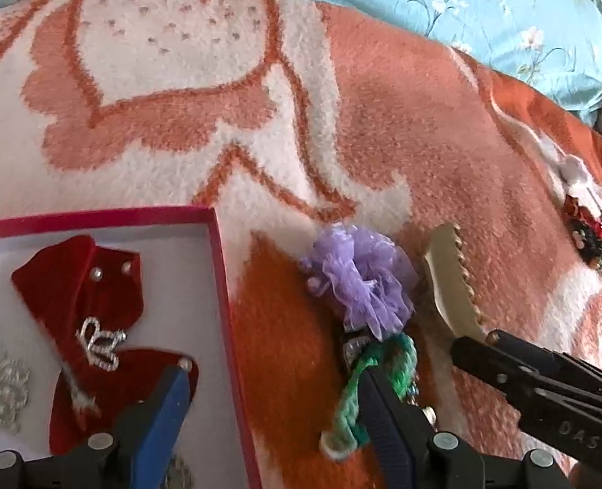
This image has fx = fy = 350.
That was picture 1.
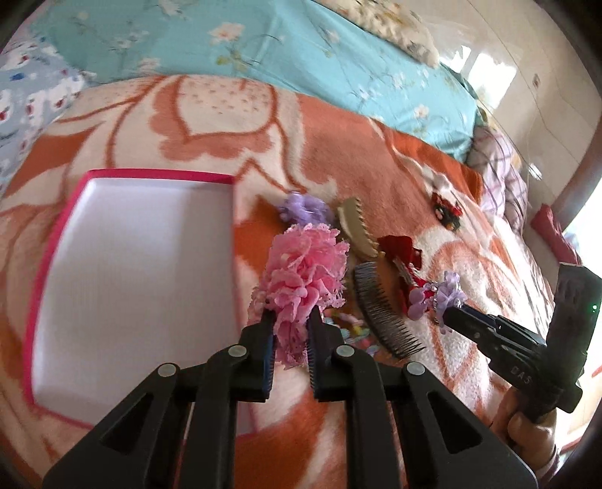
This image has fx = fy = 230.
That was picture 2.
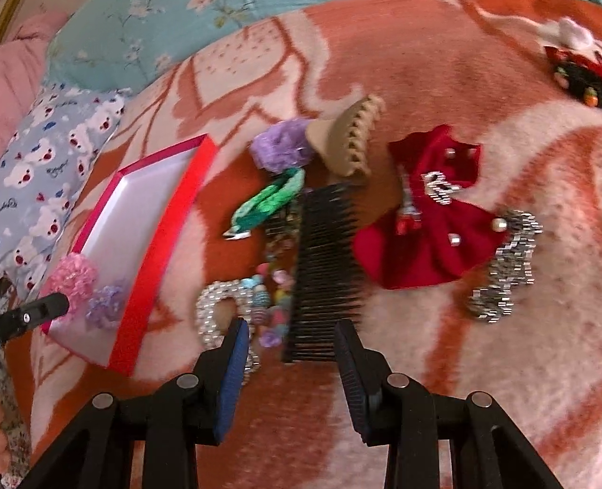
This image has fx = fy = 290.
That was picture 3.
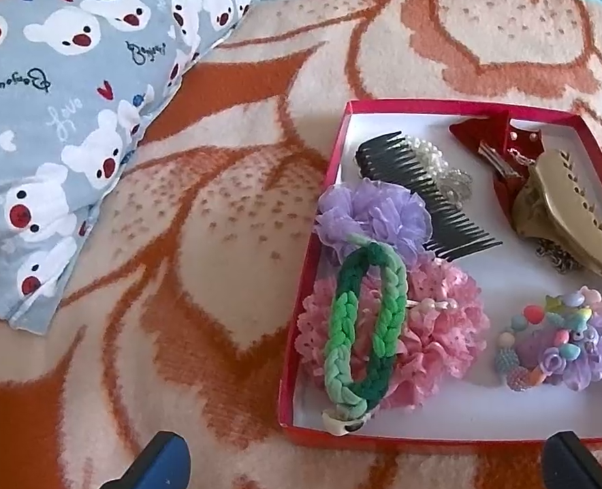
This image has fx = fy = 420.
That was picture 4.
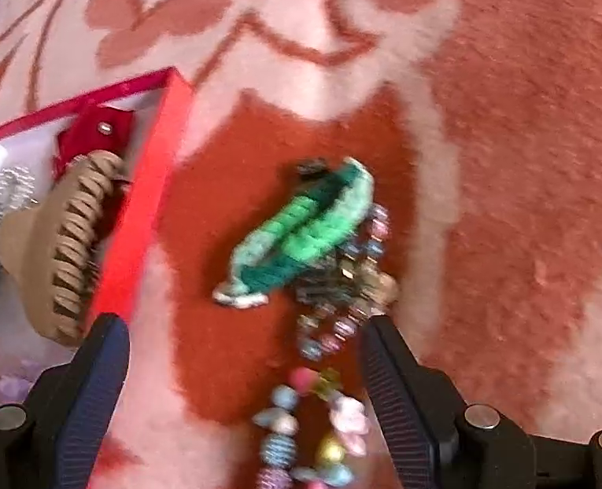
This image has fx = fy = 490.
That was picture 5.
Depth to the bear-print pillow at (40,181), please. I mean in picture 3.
40.4 cm.
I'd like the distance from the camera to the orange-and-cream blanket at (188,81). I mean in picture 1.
26.8 cm.
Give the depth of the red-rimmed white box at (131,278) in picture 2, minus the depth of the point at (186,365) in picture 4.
-3.9 cm.
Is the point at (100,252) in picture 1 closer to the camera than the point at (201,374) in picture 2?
Nope.
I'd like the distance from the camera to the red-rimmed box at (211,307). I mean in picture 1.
18.1 cm.
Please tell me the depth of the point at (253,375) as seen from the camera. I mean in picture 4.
21.8 cm.
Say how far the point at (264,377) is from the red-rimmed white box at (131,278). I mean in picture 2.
19.3 cm.
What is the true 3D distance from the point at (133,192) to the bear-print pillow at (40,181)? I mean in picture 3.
27.4 cm.
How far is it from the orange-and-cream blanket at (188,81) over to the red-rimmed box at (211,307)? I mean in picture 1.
20.2 cm.
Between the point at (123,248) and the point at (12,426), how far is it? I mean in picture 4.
16.6 cm.
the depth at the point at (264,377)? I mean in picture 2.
6.4 cm.
